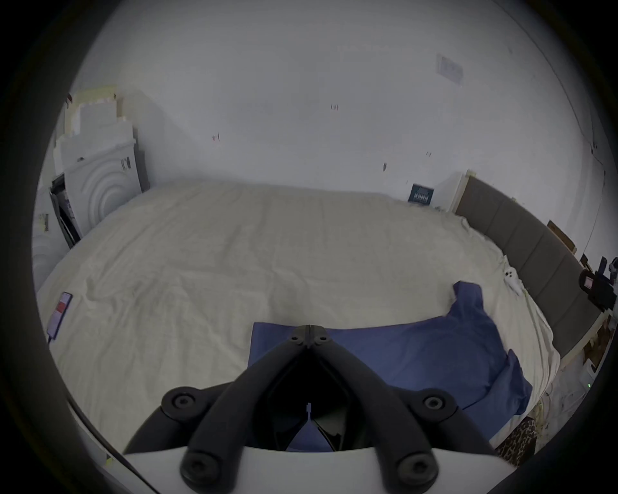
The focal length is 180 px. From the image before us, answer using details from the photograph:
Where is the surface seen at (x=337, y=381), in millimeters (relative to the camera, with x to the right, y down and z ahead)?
(12, 57, 63)

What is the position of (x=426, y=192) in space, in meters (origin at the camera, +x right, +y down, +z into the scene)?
(0.765, -0.361, 1.004)

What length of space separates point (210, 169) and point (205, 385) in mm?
1098

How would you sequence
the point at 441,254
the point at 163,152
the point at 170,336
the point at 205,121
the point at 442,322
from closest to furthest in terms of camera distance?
the point at 170,336, the point at 442,322, the point at 441,254, the point at 205,121, the point at 163,152

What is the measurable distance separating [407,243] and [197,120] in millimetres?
1232

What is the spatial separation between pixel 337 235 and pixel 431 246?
1.219ft

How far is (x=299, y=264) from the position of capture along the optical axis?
44.4 cm

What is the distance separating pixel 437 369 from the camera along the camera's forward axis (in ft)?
0.806

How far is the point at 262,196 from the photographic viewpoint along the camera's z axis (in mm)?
781

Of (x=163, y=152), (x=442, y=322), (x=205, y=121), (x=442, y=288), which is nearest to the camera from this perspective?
(x=442, y=322)

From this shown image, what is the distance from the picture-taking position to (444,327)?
1.048ft

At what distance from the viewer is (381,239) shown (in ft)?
1.937

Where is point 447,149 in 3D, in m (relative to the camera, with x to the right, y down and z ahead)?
(0.871, -0.617, 0.821)

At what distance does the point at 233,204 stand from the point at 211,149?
51.4cm

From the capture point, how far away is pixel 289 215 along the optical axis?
653 millimetres

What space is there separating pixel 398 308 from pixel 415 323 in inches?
2.06

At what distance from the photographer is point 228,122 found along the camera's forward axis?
30.63 inches

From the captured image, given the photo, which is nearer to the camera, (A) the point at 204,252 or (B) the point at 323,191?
(A) the point at 204,252

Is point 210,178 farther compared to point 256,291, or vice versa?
point 210,178

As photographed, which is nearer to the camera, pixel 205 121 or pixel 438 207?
pixel 205 121

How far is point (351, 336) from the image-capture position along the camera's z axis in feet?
1.001

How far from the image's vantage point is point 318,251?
49.6 cm

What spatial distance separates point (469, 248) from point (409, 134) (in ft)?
2.268
